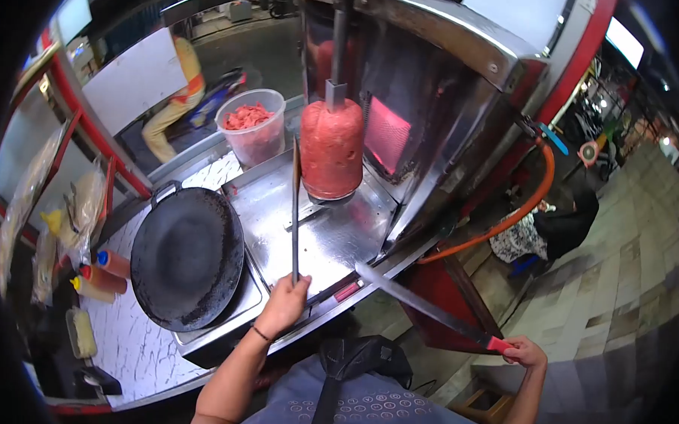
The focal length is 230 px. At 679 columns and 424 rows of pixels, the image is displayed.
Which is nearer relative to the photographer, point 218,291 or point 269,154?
point 218,291

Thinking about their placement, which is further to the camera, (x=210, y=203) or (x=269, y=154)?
(x=269, y=154)

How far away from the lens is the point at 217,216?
47.0 centimetres

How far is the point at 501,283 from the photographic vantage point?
1.617 meters

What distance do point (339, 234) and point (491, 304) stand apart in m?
1.692

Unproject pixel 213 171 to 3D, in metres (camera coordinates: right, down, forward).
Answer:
(-0.442, -0.143, 0.719)

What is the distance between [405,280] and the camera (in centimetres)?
108.4

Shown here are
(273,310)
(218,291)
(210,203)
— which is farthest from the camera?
(210,203)

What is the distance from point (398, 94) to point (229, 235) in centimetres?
43.8

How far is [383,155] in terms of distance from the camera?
53.6 cm

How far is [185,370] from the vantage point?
0.423 meters

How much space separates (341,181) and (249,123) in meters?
0.387

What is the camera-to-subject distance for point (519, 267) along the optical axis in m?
1.695

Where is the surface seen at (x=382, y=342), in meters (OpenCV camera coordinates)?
(0.093, 0.287, 0.443)

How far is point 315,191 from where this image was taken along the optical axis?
0.472m

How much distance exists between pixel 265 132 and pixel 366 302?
3.897ft

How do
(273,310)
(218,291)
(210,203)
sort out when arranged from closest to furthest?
(273,310) → (218,291) → (210,203)

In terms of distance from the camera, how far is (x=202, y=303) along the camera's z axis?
0.381 m

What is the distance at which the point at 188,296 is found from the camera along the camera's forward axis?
38.4 centimetres

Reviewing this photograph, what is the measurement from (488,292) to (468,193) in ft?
5.065

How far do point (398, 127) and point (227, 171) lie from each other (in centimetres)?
58.3

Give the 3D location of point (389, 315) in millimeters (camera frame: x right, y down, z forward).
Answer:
(322, 668, 1368)

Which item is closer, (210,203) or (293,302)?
(293,302)
